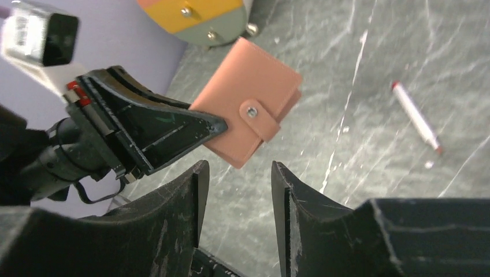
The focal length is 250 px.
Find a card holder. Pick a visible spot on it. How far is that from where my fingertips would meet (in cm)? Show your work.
Where the fingertips would meet: pixel (239, 168), depth ≈ 14.9 cm
Card holder: pixel (251, 94), depth ≈ 23.4 cm
Ahead = object depth - fingertip depth = 23.4 - 14.9 = 8.5 cm
Right of the fingertips ≈ 0.7 cm
Down from the fingertips ≈ -5.8 cm
Total distance = √(ahead² + right² + down²) = √(8.5² + 0.7² + (-5.8)²) = 10.3 cm
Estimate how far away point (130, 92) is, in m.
0.219
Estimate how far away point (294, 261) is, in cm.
7.7
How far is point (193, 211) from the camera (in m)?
0.110
